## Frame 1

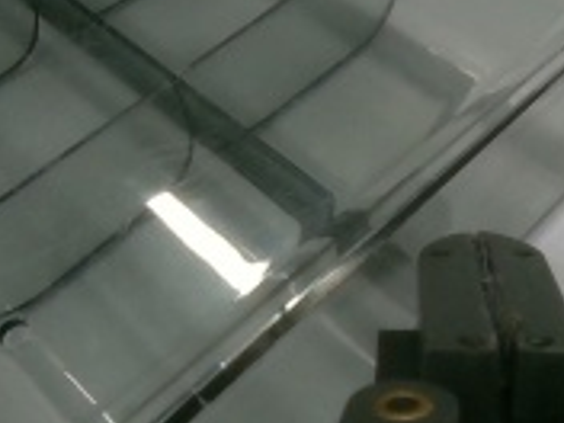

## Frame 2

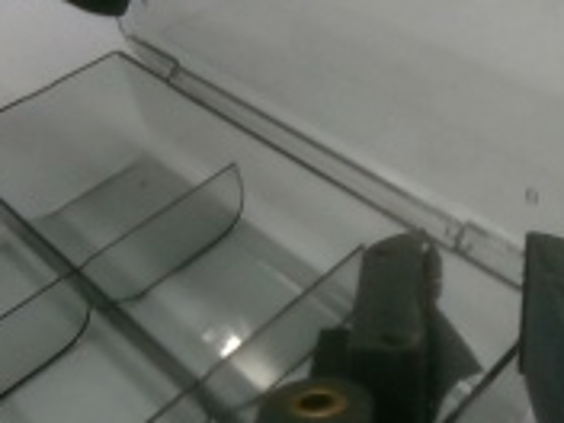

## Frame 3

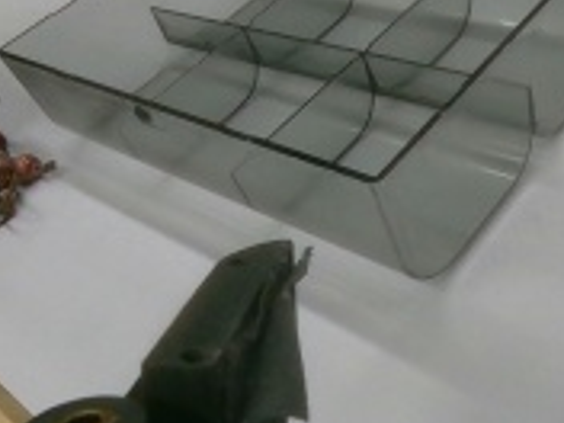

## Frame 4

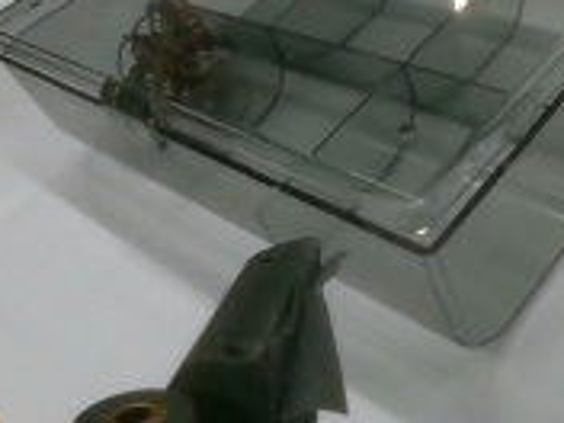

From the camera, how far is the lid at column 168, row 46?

25.8 cm.

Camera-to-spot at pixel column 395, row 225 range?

13.4 cm.

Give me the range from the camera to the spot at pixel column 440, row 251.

12.7 cm.

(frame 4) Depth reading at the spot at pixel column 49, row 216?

26.0 cm.

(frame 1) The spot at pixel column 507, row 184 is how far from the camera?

9.8 cm.

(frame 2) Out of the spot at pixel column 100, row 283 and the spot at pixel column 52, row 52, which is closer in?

The spot at pixel column 100, row 283.

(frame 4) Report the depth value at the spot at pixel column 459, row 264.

13.3 cm.

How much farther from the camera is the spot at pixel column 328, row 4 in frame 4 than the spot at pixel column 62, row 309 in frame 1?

11.2 cm.

